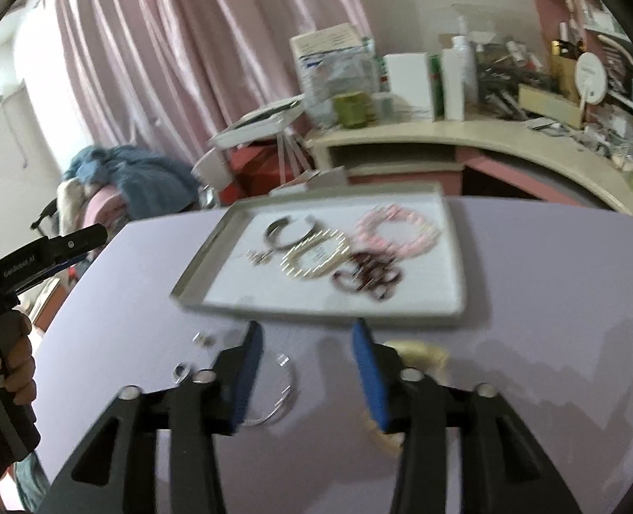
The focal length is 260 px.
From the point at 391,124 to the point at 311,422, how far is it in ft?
2.153

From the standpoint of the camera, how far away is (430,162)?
592 mm

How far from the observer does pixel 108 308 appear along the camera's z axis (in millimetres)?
332

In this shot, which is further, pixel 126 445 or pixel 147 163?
pixel 147 163

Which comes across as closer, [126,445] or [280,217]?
[126,445]

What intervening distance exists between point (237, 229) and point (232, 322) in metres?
0.167

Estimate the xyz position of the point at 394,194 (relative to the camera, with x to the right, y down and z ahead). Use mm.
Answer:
(99, -79, 317)

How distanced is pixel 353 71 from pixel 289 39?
15.73 inches

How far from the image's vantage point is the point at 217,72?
30.69 inches

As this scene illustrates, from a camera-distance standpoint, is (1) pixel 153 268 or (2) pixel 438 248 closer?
(2) pixel 438 248

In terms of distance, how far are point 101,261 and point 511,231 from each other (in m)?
0.786

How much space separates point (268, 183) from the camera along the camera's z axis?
2.323ft

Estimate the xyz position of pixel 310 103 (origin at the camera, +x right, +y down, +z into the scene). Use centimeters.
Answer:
(-1.1, -39.4, 59.1)

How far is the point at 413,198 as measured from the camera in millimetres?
309

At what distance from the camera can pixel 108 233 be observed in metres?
0.805

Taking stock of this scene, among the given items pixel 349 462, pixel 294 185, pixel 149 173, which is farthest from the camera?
pixel 149 173

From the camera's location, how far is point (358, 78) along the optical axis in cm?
55.8

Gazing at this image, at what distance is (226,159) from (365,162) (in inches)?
14.93

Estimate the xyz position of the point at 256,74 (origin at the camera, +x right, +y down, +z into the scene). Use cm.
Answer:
(-21.5, -68.0, 78.1)

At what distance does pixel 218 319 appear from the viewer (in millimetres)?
260

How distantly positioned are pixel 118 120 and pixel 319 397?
157.2 cm

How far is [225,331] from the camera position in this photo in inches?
9.72

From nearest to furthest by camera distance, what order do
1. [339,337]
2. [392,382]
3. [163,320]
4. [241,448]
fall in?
1. [392,382]
2. [241,448]
3. [339,337]
4. [163,320]
